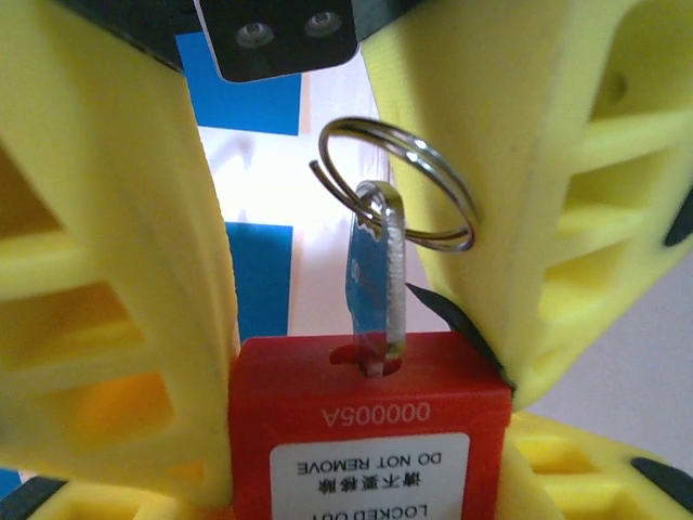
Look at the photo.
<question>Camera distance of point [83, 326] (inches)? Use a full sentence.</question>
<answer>From the lens, point [83, 326] is about 1.5 in away.</answer>
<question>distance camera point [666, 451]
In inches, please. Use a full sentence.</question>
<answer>Point [666, 451] appears at a camera distance of 6.5 in.</answer>
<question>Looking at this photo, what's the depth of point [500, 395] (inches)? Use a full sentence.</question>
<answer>The estimated depth of point [500, 395] from the camera is 2.3 in.</answer>
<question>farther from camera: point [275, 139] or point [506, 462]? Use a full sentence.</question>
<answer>Seen from the camera, of point [275, 139] and point [506, 462] the further one is point [275, 139].</answer>
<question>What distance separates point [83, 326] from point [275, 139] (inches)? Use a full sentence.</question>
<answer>distance from point [83, 326] to point [275, 139] is roughly 22.6 in</answer>
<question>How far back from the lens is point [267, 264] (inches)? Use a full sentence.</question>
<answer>The distance between the lens and point [267, 264] is 22.7 in.</answer>
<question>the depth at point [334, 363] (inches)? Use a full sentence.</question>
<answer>From the viewpoint of this photo, point [334, 363] is 2.5 in away.</answer>
